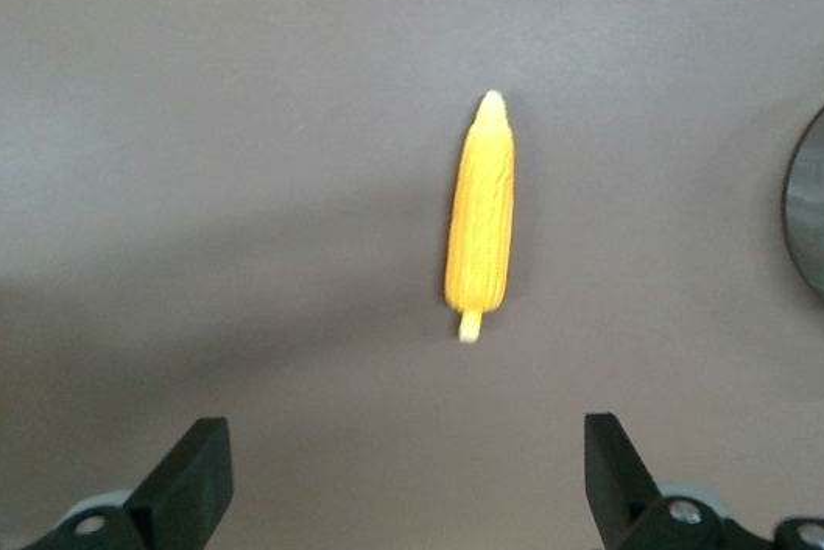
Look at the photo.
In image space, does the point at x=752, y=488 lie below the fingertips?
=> Yes.
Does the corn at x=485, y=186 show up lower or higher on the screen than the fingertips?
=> In the shot, the corn at x=485, y=186 appears higher than the fingertips.
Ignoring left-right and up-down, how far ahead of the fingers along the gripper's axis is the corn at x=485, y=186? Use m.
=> 0.320 metres.
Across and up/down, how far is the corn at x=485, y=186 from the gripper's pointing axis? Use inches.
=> Move the gripper 1.7 inches to the right and 1.4 inches up.
